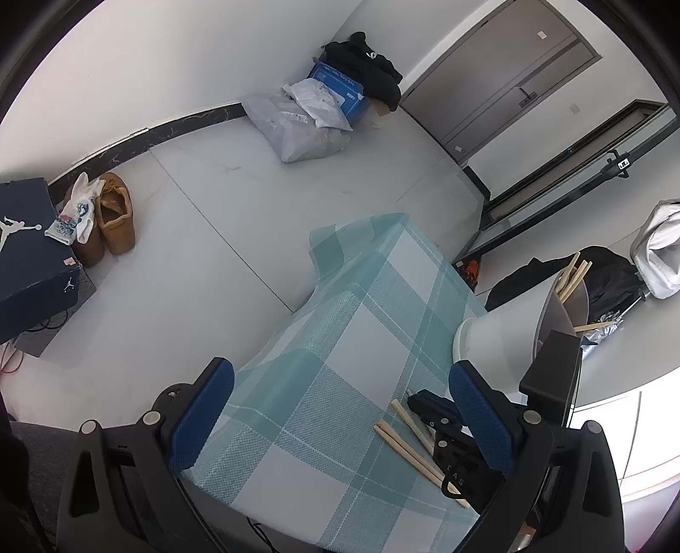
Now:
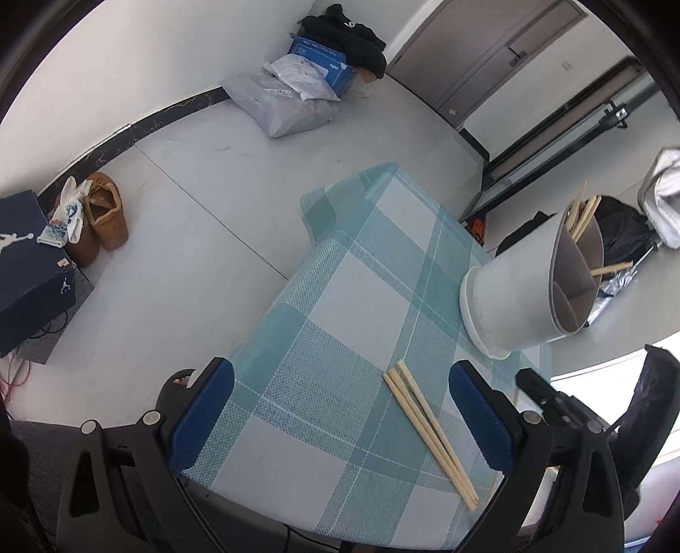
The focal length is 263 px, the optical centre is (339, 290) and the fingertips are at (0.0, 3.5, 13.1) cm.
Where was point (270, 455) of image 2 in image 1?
[285, 478]
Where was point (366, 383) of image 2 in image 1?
[369, 420]
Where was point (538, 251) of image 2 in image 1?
[527, 311]
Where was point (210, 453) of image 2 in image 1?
[233, 475]
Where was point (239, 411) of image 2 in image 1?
[261, 440]
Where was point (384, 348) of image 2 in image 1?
[386, 391]
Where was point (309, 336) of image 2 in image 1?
[324, 379]
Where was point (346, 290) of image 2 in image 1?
[357, 339]
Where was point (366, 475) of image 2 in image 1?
[363, 498]
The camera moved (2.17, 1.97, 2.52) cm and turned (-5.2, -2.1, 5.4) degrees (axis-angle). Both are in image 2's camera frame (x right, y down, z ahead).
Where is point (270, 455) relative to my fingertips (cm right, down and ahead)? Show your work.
Match in image 1: (285, 478)
Lens distortion: too large to triangulate
Depth by eye ≈ 13.2 cm
Right of the camera ≈ -4.1 cm
Down from the camera ≈ 9.9 cm
Offset = (right, down, depth) − fingertips = (-4.1, 9.9, 13.2) − (0.0, 3.5, 13.1) = (-4.1, 6.4, 0.1) cm
Is that point where the fingertips would close? no
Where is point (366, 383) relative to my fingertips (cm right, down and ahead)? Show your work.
Match in image 1: (369, 420)
Lens distortion: too large to triangulate
Depth by eye ≈ 18.1 cm
Right of the camera ≈ 2.0 cm
Down from the camera ≈ 6.7 cm
Offset = (right, down, depth) − fingertips = (2.0, 6.7, 18.1) − (0.0, 3.5, 13.1) = (2.0, 3.2, 5.0) cm
Is that point where the fingertips would close? no
